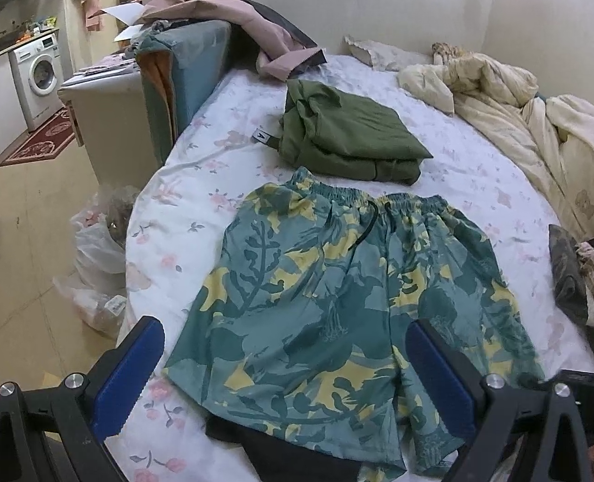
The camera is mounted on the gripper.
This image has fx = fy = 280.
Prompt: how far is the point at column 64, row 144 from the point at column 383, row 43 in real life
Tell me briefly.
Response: Looks like 211.2 cm.

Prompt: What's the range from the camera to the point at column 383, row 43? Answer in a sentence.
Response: It's 130.3 cm away.

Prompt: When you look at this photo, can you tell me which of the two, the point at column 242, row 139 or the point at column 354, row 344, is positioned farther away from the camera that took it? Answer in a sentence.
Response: The point at column 242, row 139 is deeper.

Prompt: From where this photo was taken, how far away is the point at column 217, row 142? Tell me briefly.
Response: Around 48.2 cm.

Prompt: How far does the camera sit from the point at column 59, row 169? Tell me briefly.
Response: Roughly 115.8 cm.

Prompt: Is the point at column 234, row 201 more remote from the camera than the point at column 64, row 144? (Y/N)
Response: N

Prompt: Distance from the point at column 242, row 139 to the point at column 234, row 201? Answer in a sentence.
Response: That's roughly 17.8 cm.

